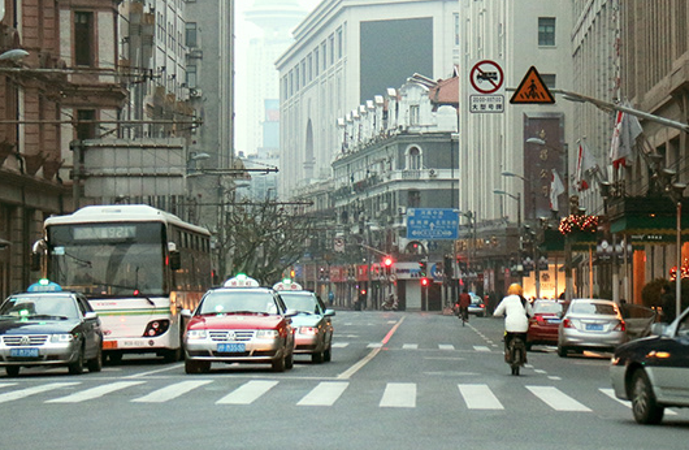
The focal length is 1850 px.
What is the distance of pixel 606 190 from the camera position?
70.5 metres

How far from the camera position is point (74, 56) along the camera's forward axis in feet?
257

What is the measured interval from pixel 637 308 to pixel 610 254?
60.9 ft

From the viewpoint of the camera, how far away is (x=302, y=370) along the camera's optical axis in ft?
114

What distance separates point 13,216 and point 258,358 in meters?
37.4

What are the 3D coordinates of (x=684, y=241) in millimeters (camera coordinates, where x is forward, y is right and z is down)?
(60437, 11154, 543)

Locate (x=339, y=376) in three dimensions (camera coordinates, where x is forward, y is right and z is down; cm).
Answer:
(3115, -7, 253)

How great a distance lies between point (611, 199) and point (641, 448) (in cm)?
5462

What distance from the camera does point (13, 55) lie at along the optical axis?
157ft

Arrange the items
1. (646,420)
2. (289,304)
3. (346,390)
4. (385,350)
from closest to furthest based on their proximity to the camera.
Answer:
(646,420), (346,390), (289,304), (385,350)

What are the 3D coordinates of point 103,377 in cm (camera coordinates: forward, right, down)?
(3205, -411, 260)

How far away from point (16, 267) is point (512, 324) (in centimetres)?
3934

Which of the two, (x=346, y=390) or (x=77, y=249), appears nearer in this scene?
(x=346, y=390)

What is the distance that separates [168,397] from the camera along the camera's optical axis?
24.8 metres

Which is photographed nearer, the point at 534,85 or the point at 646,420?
the point at 646,420

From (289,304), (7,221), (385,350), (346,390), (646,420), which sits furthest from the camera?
(7,221)

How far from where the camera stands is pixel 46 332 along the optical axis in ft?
107

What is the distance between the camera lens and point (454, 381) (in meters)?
29.7

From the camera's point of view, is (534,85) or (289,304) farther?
(534,85)

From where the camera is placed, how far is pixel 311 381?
29.2m

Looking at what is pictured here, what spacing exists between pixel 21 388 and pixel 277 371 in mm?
6363

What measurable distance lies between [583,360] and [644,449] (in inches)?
1118

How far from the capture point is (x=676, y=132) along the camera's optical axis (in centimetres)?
7299
